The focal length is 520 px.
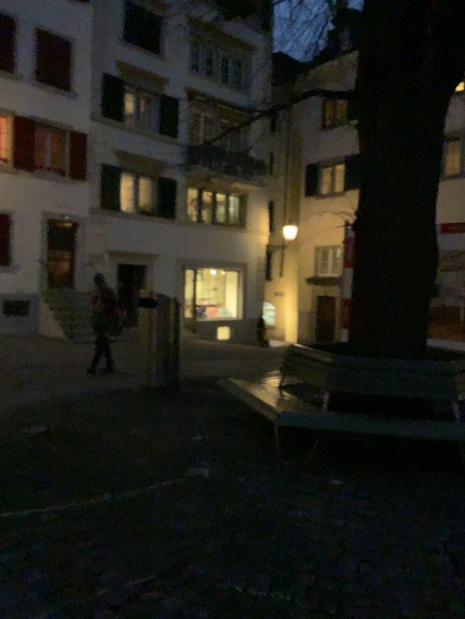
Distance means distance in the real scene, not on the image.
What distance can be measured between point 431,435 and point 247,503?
1358mm

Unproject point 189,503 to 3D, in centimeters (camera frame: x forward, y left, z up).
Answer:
(287, 23, -110)

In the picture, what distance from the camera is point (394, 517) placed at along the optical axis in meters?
2.74

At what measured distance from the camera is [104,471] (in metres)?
3.29

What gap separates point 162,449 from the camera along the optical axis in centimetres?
374

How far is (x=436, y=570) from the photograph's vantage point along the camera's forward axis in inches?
88.8

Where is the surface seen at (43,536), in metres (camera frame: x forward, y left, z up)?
(2.37, 0.86, -1.07)

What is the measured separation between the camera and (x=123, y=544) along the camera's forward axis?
2.35 meters

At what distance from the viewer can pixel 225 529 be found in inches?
101

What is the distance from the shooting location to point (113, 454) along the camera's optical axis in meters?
3.61

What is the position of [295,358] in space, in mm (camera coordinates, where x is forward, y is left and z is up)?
(4359, -536, -463)

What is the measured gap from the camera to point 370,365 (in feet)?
12.4

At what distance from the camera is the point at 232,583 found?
2086mm

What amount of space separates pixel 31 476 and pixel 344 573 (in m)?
1.92
